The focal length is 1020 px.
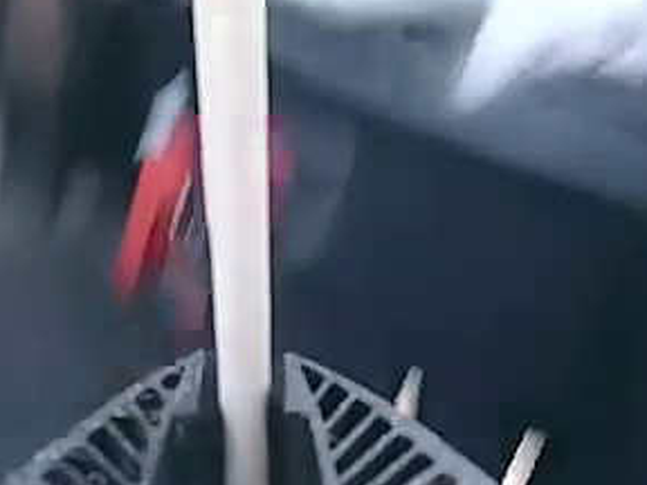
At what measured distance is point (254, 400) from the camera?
0.422 ft

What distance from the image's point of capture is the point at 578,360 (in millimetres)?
559

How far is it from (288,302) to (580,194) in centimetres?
26.5

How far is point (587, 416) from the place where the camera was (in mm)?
583

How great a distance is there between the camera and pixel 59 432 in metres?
0.534

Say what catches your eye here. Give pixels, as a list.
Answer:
- chopstick [228,66]

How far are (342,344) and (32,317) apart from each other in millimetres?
198

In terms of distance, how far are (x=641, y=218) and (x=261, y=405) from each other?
0.382 metres

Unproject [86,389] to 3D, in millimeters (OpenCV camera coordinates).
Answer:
(-133, 83, 574)

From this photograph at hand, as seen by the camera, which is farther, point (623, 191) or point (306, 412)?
point (623, 191)

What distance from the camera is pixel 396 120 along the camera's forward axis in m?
0.532

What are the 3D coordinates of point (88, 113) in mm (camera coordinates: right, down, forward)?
(-531, -292, 2287)

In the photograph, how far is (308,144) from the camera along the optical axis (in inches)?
23.36

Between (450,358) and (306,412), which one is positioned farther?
(450,358)

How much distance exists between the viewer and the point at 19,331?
612mm

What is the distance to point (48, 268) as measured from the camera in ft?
2.253

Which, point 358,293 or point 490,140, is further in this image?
point 358,293

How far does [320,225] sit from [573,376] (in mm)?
176
